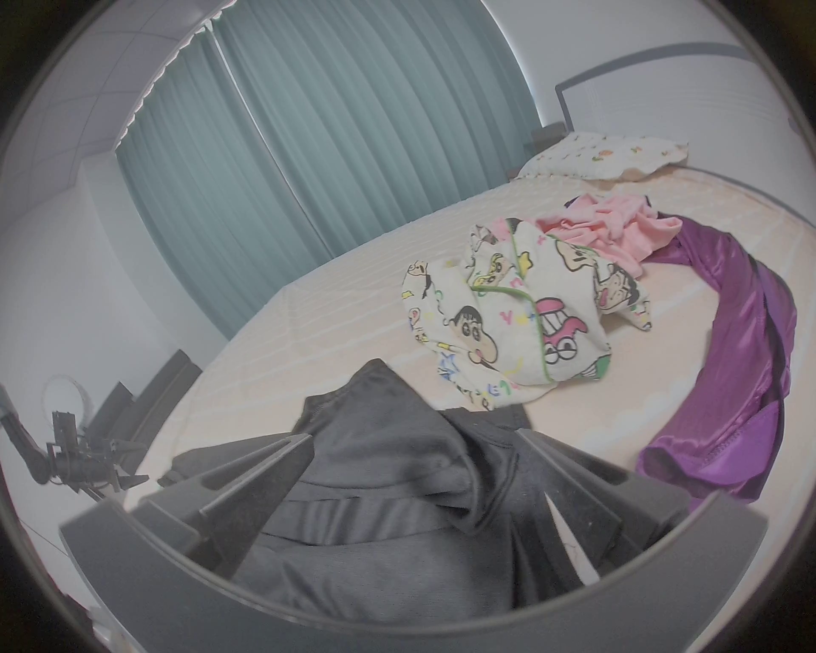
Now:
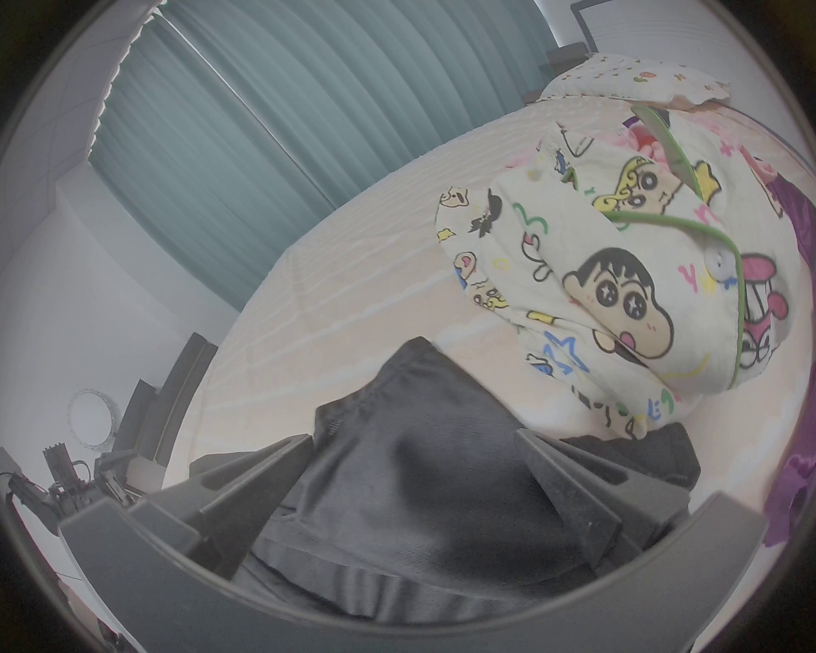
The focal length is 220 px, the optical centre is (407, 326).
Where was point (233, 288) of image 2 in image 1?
[224, 313]
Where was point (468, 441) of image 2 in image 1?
[396, 415]
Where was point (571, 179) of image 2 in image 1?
[473, 264]
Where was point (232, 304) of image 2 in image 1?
[219, 328]
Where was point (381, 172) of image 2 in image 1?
[376, 230]
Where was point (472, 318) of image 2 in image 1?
[413, 350]
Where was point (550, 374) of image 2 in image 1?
[448, 379]
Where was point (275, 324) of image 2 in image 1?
[270, 349]
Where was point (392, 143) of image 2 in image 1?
[389, 206]
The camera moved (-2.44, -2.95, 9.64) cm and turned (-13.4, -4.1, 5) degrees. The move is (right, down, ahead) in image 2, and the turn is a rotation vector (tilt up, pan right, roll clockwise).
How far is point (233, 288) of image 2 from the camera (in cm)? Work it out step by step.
Match in image 1: (224, 313)
Lens distortion: too large to triangulate
Depth: about 196.1 cm
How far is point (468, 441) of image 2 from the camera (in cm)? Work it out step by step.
Match in image 1: (396, 415)
Lens distortion: too large to triangulate
Depth: about 11.1 cm
